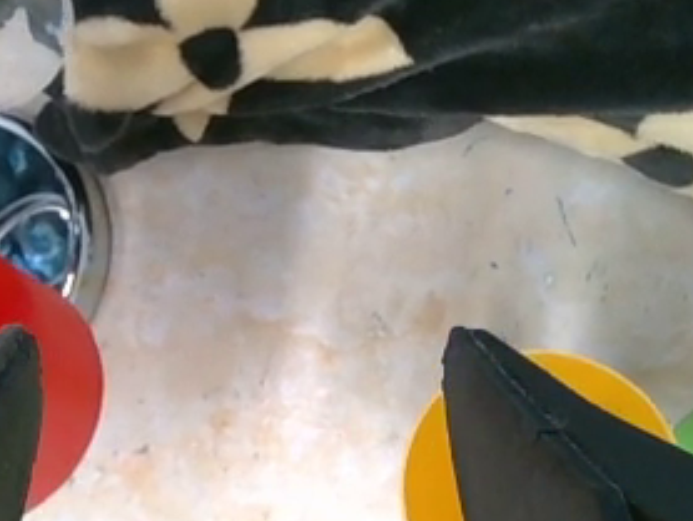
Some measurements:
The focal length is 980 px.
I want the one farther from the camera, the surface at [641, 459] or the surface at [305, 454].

The surface at [305, 454]

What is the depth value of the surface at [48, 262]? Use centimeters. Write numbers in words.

Forty-seven centimetres

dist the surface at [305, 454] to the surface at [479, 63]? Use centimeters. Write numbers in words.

Twenty-one centimetres

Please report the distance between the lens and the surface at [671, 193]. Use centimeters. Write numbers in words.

Forty-six centimetres

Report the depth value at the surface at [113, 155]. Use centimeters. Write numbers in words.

Forty-four centimetres

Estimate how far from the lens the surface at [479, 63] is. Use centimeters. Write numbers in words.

Thirty-six centimetres

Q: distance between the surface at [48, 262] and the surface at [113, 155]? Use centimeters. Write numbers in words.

Seven centimetres

